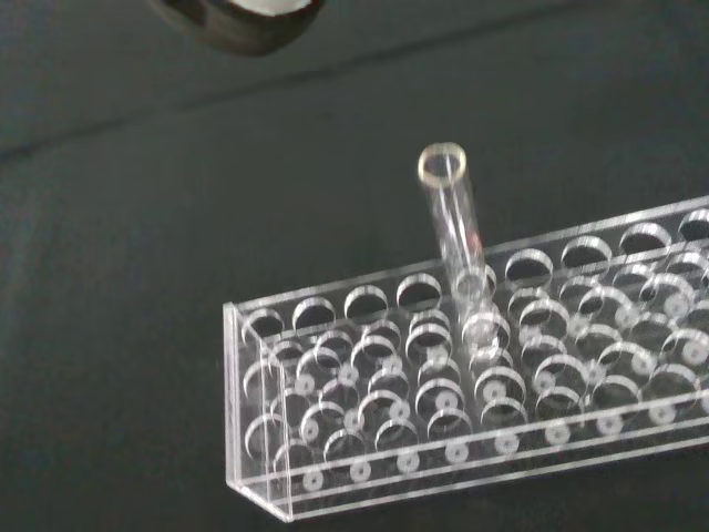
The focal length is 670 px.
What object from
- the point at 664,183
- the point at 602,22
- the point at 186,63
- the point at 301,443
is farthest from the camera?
the point at 186,63

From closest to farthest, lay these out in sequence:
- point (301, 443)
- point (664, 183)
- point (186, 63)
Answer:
point (301, 443), point (664, 183), point (186, 63)

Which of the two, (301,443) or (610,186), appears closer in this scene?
(301,443)

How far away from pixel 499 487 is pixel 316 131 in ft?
0.848

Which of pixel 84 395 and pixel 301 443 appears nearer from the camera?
pixel 301 443

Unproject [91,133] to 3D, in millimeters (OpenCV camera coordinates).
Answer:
(-198, -99, 507)

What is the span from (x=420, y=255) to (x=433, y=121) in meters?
0.102

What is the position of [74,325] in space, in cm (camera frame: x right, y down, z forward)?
(-17.4, 3.6, 42.0)

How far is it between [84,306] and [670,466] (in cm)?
33.9

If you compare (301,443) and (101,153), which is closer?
(301,443)

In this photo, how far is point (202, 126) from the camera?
0.485 m

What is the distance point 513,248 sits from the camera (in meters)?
0.302

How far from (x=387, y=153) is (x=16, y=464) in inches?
11.17

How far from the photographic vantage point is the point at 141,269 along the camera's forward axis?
43.1 cm

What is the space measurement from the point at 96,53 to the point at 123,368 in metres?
0.291

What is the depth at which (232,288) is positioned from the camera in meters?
0.409

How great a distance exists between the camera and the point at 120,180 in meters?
0.476

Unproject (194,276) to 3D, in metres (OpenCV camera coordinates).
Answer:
(-0.101, 0.006, 0.420)

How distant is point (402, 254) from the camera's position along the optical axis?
39.6cm

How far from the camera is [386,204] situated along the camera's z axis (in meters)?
0.417

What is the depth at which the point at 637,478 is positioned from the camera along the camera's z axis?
1.018 feet

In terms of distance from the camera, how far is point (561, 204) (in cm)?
39.1

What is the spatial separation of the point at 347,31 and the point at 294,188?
144 millimetres
